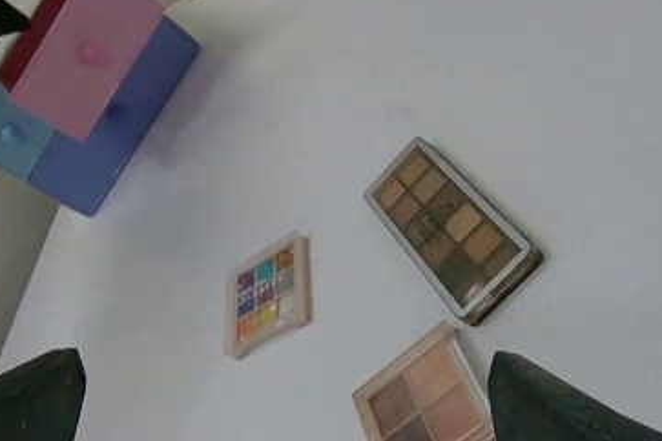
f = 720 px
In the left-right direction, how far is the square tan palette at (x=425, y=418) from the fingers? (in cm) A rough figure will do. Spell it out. right by six centimetres
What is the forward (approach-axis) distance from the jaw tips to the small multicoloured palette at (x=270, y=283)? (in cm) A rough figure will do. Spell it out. twenty-three centimetres
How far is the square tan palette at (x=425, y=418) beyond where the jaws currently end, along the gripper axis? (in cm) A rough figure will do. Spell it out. nine centimetres
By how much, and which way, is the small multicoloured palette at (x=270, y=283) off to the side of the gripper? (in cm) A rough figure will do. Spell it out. left by two centimetres
